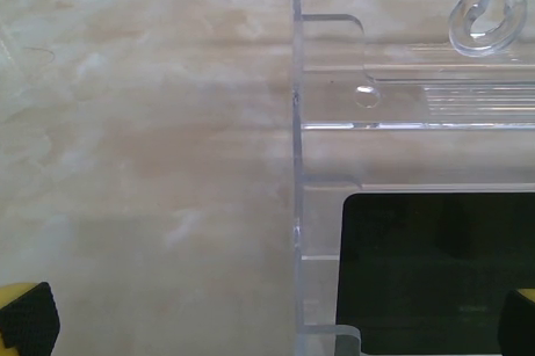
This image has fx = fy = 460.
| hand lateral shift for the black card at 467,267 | right by 1.7 in |
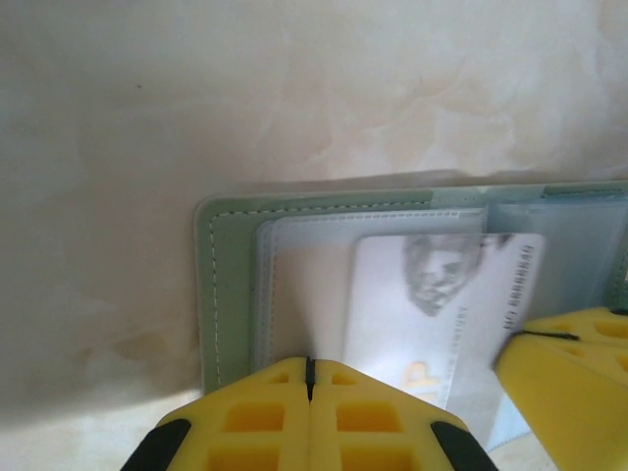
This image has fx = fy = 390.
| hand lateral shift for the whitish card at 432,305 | right by 1.3 in |
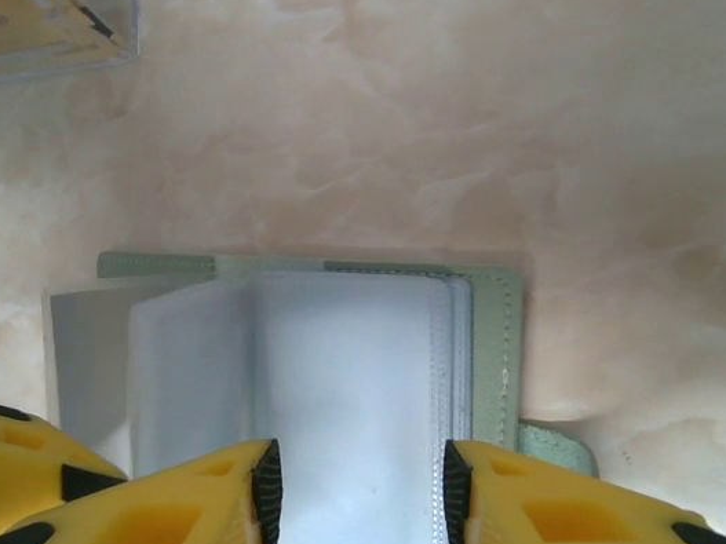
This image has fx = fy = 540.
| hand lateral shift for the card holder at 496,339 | right by 1.4 in |
